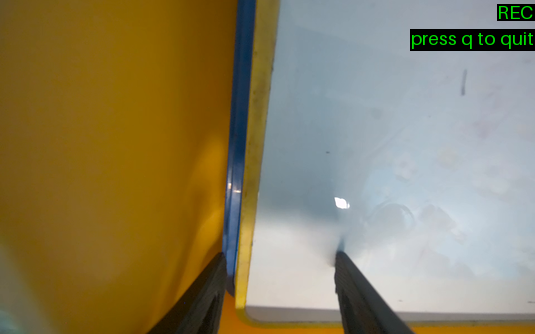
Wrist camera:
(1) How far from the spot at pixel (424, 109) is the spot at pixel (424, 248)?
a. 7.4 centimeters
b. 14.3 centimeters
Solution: a. 7.4 centimeters
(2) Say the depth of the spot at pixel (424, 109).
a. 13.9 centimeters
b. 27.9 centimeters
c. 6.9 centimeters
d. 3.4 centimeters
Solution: c. 6.9 centimeters
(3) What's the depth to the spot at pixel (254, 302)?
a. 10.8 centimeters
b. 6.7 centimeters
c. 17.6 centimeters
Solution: a. 10.8 centimeters
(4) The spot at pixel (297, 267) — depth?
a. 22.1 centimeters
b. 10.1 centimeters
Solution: b. 10.1 centimeters
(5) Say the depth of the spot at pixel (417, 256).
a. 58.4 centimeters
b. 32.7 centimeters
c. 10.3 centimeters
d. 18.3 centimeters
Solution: c. 10.3 centimeters
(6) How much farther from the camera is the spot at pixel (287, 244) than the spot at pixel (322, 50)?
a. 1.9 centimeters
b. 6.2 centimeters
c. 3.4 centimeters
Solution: c. 3.4 centimeters
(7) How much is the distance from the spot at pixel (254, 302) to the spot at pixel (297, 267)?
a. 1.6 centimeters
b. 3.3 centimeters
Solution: b. 3.3 centimeters
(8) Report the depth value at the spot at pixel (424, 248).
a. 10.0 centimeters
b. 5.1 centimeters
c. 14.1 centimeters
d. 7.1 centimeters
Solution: a. 10.0 centimeters
